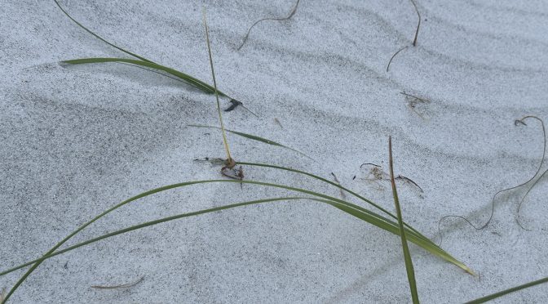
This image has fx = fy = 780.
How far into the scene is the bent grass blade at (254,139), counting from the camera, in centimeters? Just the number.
63.6
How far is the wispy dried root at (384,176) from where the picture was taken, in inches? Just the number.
26.6
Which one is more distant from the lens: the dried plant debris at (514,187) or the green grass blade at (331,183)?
dried plant debris
